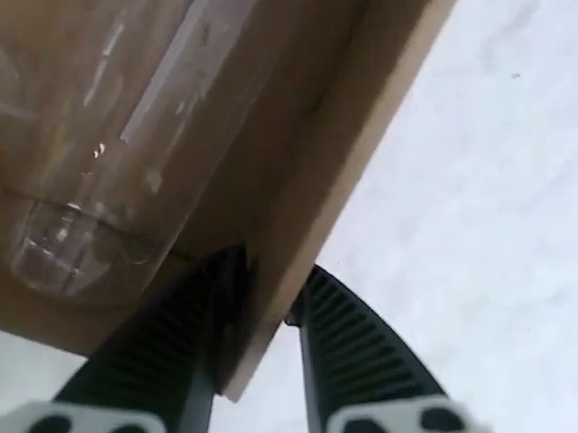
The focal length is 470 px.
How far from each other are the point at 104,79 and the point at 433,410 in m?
0.12

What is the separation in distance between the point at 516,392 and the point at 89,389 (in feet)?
0.46

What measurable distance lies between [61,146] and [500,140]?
0.13 meters

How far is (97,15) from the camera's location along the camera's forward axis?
0.439 ft

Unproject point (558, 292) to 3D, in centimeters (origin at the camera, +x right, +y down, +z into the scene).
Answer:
(8.5, 2.4, 15.1)

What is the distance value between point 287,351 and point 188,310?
5.6cm

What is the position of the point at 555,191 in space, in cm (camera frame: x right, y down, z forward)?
(7.8, -0.7, 13.9)

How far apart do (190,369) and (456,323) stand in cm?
9.4

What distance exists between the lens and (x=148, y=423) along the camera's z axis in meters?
0.08

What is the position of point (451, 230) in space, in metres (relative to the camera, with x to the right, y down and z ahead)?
(0.049, 0.004, 0.143)

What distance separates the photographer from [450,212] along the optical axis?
14.1cm

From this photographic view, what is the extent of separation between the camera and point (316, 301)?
0.371 ft

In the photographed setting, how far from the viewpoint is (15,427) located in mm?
73

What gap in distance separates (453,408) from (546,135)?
0.293 feet

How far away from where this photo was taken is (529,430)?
6.69 inches

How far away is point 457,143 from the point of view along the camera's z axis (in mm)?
134

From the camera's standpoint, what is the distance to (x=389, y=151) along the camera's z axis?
5.39 inches

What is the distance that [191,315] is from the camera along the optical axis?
0.362 feet
